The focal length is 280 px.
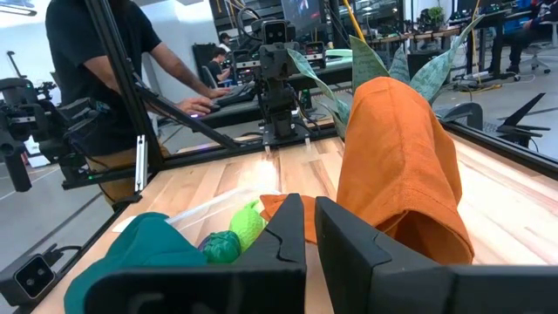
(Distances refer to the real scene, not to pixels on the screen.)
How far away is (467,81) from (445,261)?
4.832 meters

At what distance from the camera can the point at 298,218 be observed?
0.275 feet

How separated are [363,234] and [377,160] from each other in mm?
141

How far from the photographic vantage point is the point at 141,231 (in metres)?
0.350

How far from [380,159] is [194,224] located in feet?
1.235

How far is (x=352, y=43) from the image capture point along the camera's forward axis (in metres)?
0.254

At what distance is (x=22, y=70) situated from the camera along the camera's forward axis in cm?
372.1

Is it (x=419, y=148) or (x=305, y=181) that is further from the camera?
(x=305, y=181)

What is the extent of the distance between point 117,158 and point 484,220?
906 mm

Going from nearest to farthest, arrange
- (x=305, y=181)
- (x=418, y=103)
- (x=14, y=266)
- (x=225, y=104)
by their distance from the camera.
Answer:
(x=418, y=103) → (x=14, y=266) → (x=305, y=181) → (x=225, y=104)

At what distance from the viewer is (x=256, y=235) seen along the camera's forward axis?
0.362 metres

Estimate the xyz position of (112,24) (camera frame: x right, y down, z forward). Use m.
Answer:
(-0.397, -0.322, 0.663)

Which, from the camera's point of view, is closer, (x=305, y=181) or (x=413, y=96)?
(x=413, y=96)

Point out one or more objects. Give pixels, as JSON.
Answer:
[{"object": "person", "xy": [105, 79]}]

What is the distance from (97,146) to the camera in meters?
0.850

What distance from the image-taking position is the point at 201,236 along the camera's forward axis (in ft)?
1.468

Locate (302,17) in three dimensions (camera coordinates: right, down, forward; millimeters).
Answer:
(94, -581, 1145)

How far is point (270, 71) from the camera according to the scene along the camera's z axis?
0.546 meters
